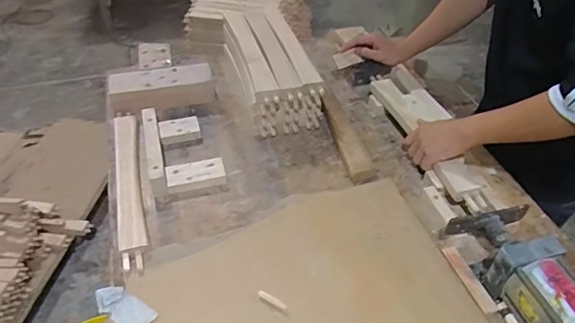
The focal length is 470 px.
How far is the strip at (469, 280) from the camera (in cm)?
76.6
